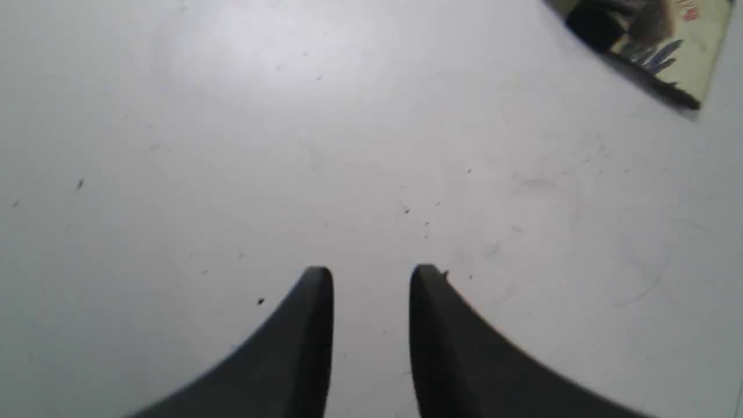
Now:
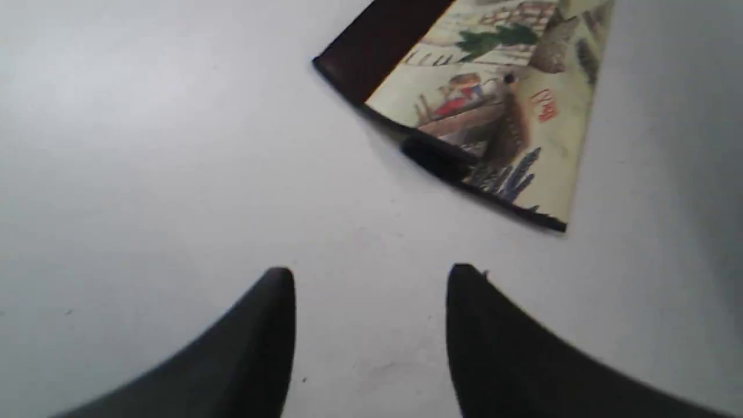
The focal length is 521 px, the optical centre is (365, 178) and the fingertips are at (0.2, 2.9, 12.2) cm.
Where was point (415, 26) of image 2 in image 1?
out of view
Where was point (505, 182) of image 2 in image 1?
[650, 58]
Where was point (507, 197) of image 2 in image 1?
[650, 70]
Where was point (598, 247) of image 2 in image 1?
[727, 134]
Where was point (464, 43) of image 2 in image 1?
out of view
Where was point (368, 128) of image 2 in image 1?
[540, 2]
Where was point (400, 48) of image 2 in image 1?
out of view
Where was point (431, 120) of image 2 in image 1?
out of view
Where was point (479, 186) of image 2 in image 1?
[627, 58]
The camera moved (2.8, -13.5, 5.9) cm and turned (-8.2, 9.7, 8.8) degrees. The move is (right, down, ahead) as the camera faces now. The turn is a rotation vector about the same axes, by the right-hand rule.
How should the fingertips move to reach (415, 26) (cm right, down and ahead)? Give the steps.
Match in image 1: out of view, so can't triangulate
Depth by eye ~ 25.0 cm
Right of the camera = (x - centre x) * depth / focal length = (415 - 365) * 25.0 / 521 = 2.4 cm
Down from the camera = (y - centre y) * depth / focal length = (26 - 178) * 25.0 / 521 = -7.3 cm
Offset = (right, down, depth) - fingertips = (2.4, -7.3, 25.0) - (0.2, 2.9, 12.2) = (2.2, -10.2, 12.8) cm
Between the fingers? no
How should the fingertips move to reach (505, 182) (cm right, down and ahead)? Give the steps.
Match in image 1: (650, 58)
Lens distortion: small
Corrected for the turn = (650, 58) rotated by (8.2, -9.7, -8.8) degrees = (529, -47)
Parallax in y = -47 - 182 = -229 px
Pixels from centre = -47 - 178 = -225 px
Depth = (focal length * move down - pixels from centre * move ahead) / parallax = (521 * (-13.5) - (-225) * 5.9) / (-229) = (-7033.5 - (-1327.5)) / (-229) = -5706 / (-229) = 24.9 cm
Right of the camera = (x - centre x) * depth / focal length = (505 - 365) * 24.9 / 521 = 6.7 cm
Down from the camera = (y - centre y) * depth / focal length = (182 - 178) * 24.9 / 521 = 0.2 cm
Offset = (right, down, depth) - fingertips = (6.7, 0.2, 24.9) - (0.2, 2.9, 12.2) = (6.5, -2.7, 12.7) cm
Between the fingers? no
